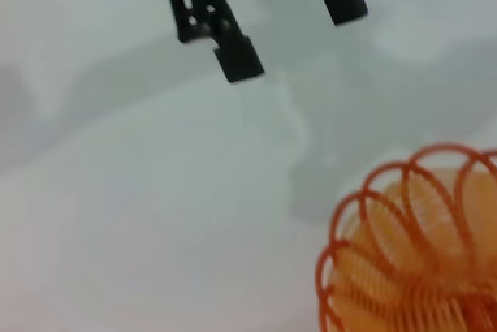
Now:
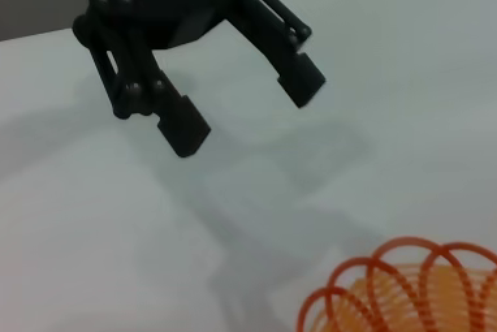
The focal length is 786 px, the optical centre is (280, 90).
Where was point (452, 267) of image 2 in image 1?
[490, 174]
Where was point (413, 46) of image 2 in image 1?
out of view
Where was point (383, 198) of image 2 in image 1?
[427, 98]
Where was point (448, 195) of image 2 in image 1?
[495, 95]
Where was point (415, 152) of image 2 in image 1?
[464, 50]
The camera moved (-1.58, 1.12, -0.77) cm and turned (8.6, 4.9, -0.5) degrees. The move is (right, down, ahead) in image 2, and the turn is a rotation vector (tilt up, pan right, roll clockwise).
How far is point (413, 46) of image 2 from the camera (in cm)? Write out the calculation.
Match in image 1: out of view, so can't triangulate
Depth by eye ≈ 67.7 cm
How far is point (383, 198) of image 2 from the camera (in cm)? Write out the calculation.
Match in image 1: (427, 98)
Lens distortion: small
Corrected for the turn = (427, 98) rotated by (-8.6, -4.9, 0.5) degrees = (359, 217)
Shift in x = 359 - 383 = -24 px
Pixels from centre = 359 - 280 = 79 px
Depth = (focal length · move right - pixels from centre · move ahead) / shift = (786 · (-1.58) - 79 · (-0.77)) / (-24) = (-1241.88 - (-60.83)) / (-24) = -1181.05 / (-24) = 49.2 cm
